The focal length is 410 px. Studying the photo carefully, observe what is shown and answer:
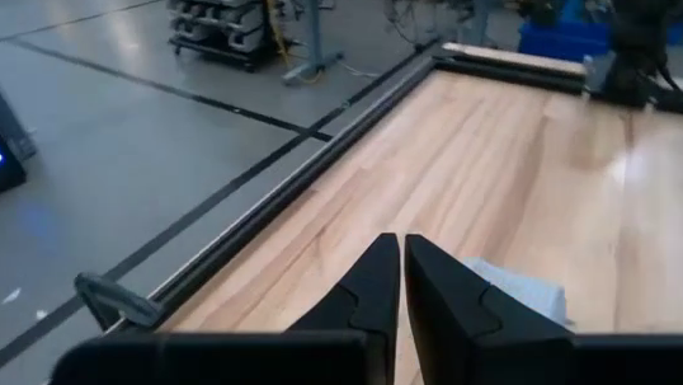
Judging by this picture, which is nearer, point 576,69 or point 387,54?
point 576,69

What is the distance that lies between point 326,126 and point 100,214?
1355 mm

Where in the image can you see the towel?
(522, 294)

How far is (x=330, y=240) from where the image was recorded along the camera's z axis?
0.51 m

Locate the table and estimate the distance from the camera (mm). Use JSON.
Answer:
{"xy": [667, 206], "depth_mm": 530}

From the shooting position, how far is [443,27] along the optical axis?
118.60 inches

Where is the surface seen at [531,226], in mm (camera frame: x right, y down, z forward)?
(242, 44, 510)

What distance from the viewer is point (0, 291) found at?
1.74m

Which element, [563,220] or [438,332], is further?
[563,220]

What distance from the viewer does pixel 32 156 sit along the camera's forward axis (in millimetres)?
2529

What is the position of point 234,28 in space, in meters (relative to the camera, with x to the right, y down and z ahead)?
(-0.828, -1.269, 3.201)

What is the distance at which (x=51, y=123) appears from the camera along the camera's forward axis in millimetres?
2854

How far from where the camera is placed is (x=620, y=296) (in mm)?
419

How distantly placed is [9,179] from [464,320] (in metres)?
2.87

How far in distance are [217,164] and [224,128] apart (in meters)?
0.42

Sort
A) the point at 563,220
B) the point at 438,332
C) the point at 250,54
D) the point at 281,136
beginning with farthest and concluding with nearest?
the point at 250,54
the point at 281,136
the point at 563,220
the point at 438,332

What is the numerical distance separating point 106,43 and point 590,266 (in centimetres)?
453.6

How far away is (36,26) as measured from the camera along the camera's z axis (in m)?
4.11

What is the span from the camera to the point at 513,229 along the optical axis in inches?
19.99
